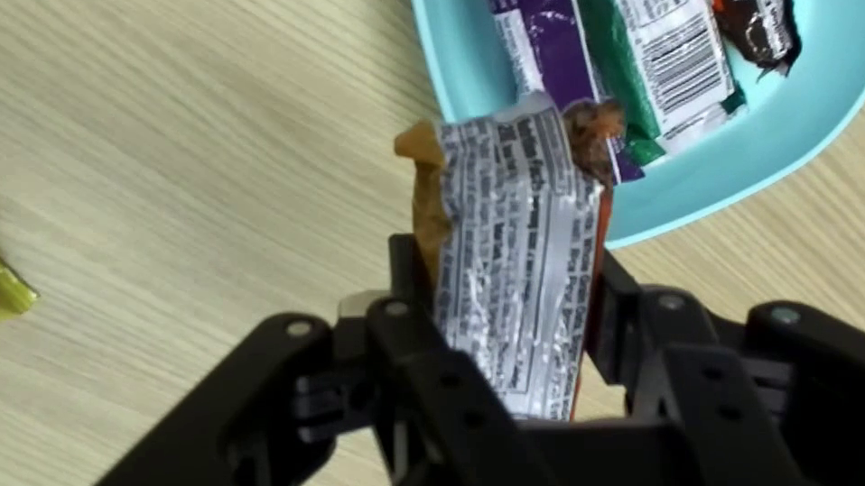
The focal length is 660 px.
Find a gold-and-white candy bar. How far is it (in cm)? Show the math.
Position in the image: (512, 265)
Edge pixels: (418, 240), (594, 262)
Size in pixels = √((594 − 418)² + (262 − 240)²) = 177 px
Actual size ≈ 3.8 cm
Distance from the camera = focal length × actual size ÷ size in pixels = 660 × 3.8 ÷ 177 = 14.2 cm
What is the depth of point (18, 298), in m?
0.258
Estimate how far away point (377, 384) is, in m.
0.119
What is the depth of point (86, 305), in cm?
26.8
